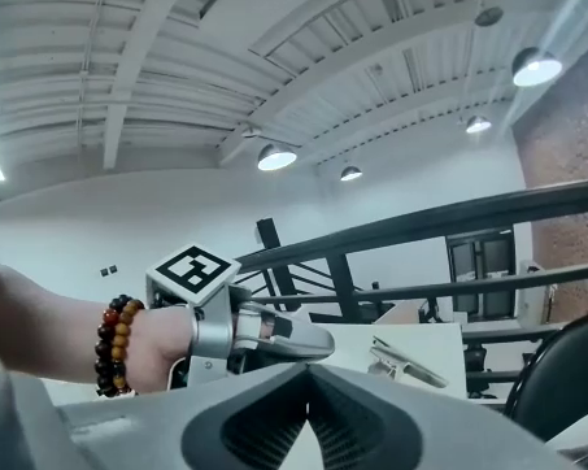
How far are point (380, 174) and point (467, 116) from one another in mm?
2770

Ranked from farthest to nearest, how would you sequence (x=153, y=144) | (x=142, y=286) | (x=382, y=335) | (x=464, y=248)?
(x=464, y=248), (x=153, y=144), (x=142, y=286), (x=382, y=335)

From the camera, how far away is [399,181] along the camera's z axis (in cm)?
503.2

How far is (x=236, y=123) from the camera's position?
3045mm

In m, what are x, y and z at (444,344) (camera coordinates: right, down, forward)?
(0.264, 0.184, 0.254)

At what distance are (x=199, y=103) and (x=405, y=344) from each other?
3112 millimetres

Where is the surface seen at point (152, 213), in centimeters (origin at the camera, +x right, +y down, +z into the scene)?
(-204.3, -36.7, 258.4)

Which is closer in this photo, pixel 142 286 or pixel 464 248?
pixel 142 286

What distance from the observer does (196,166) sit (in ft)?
10.659

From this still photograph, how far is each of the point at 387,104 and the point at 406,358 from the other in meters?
4.503

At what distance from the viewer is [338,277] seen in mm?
634

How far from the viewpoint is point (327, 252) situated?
629mm

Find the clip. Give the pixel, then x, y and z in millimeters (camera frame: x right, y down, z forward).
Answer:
[404,362], at (177, 201, 246)

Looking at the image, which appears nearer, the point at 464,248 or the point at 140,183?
the point at 140,183

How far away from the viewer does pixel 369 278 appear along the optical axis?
5839 millimetres

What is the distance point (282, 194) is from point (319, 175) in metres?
2.201

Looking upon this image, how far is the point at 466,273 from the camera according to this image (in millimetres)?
4332

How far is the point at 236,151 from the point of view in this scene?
331.7 centimetres
